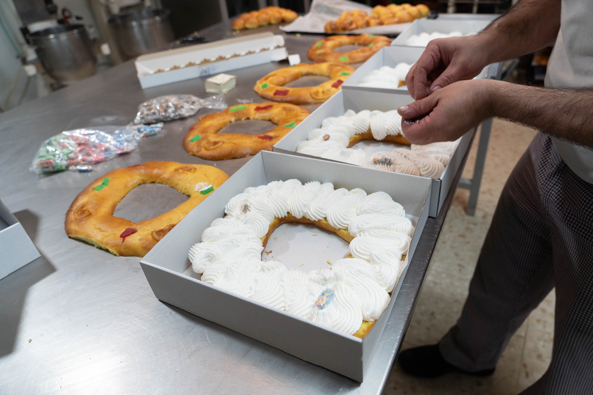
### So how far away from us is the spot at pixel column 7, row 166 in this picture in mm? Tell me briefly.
Looks like 971 millimeters.

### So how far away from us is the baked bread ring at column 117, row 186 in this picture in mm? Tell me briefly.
Looks like 852 millimeters.

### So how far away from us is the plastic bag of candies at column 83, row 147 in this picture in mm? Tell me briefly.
Looks like 962 millimeters.

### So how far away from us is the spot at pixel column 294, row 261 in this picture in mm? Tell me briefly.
Looks like 672 millimeters.

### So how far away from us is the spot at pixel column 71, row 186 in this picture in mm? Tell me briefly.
Looks like 887 millimeters.

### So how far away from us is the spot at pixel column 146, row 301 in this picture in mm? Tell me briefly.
Looks like 623 millimeters.

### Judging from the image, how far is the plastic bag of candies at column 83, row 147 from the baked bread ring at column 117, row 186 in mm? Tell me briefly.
That's roughly 187 millimeters.

